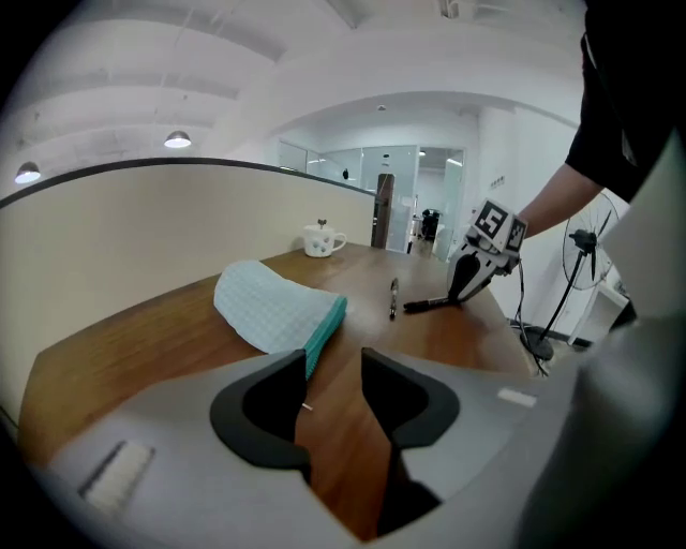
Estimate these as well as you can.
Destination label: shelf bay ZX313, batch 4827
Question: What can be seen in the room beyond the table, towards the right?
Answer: A standing fan and glass partitions

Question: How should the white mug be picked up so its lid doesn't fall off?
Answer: Keep it upright, by the handle

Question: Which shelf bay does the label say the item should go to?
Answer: It should go to shelf bay ZX313.

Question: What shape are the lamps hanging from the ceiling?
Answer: The hanging lamps are dome-shaped.

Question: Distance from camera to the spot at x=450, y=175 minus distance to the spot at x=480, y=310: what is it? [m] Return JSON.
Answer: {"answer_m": 2.49}

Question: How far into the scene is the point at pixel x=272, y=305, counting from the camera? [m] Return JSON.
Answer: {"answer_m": 0.19}

